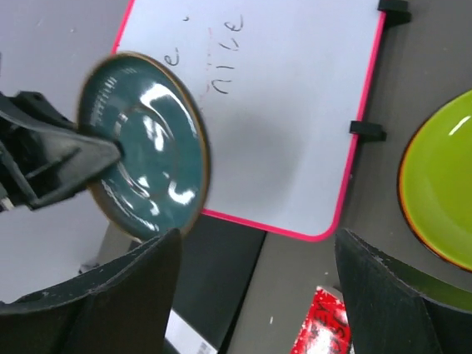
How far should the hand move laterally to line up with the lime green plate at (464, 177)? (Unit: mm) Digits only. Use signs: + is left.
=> -167
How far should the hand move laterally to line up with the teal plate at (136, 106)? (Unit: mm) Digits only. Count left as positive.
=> +91
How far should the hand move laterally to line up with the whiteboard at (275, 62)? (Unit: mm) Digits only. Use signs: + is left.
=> -14
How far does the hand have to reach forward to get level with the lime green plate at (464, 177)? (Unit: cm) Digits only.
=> 9.8
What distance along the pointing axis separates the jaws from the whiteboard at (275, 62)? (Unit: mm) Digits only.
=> 258
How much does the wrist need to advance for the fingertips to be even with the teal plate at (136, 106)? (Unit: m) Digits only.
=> 0.119
